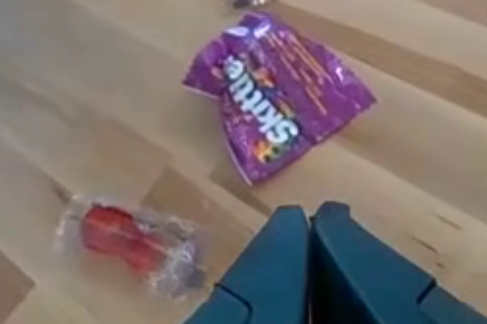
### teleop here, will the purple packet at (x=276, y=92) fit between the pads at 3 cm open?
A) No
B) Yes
A

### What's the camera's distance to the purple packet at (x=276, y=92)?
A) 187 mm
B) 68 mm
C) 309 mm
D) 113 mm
C

